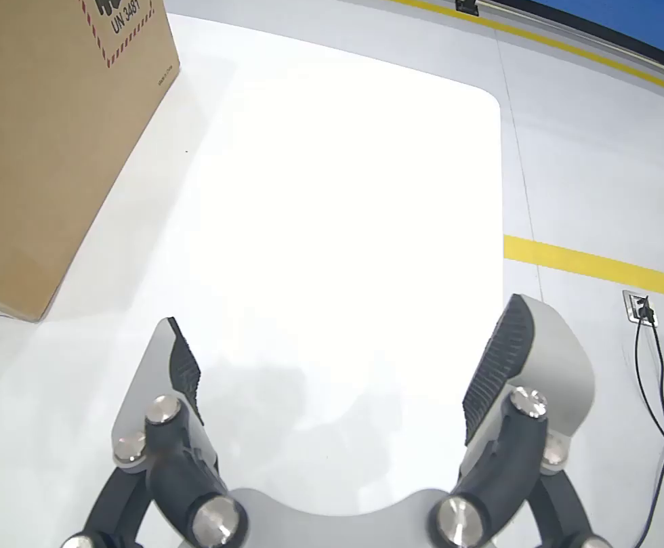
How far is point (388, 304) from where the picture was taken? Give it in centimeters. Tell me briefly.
From the viewpoint of this photo, point (388, 304) is 26.1cm away.
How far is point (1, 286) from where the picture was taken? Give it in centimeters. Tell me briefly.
From the viewpoint of this photo, point (1, 286) is 19.6cm away.
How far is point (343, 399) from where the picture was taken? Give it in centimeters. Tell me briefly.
From the viewpoint of this photo, point (343, 399) is 22.6cm away.
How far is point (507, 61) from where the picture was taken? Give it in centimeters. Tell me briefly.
From the viewpoint of this photo, point (507, 61) is 166.8cm away.
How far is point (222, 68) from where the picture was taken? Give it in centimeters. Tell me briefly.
From the viewpoint of this photo, point (222, 68) is 38.0cm away.
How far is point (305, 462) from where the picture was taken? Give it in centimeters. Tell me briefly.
From the viewpoint of this photo, point (305, 462) is 20.6cm away.
